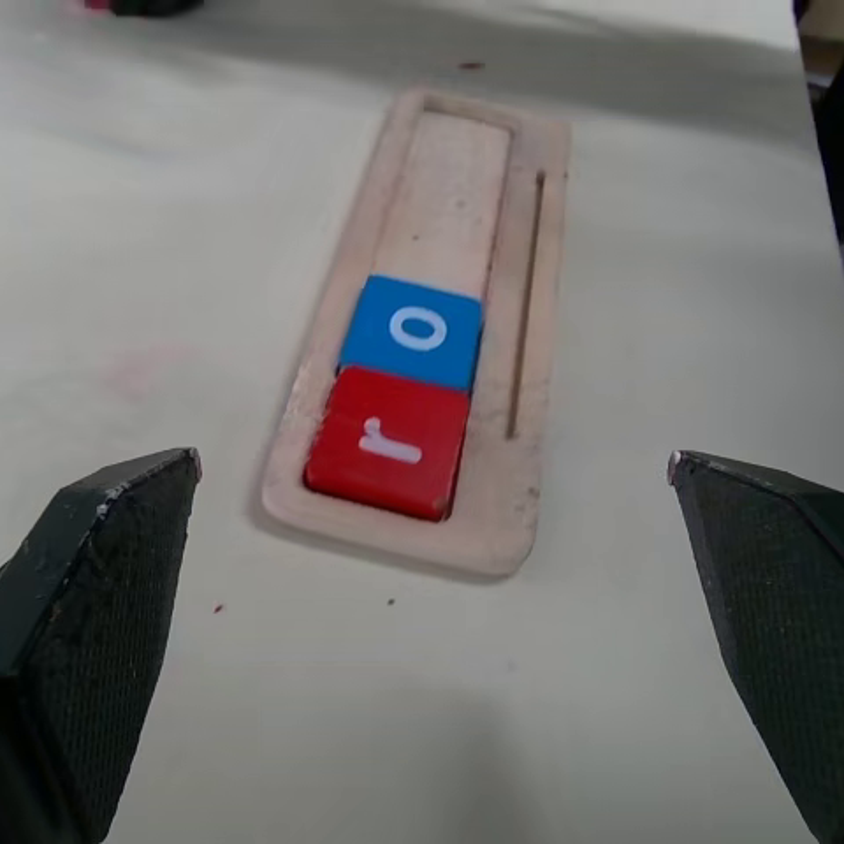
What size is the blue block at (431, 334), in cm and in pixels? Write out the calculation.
True size ≈ 3.1 cm
Opposite edges: (353, 320), (477, 343)
Apparent size = √((477 - 353)² + (343 - 320)²) = 126 px
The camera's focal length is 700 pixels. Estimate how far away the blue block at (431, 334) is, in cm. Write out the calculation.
Depth = focal length × true size / apparent size = 700 × 3.1 / 126 = 17.2 cm
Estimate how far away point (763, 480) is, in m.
0.081
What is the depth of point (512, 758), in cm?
12.5
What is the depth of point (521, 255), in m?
0.198
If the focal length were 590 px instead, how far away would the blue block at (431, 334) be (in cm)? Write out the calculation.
Depth = focal length × true size / apparent size = 590 × 3.1 / 126 = 14.5 cm
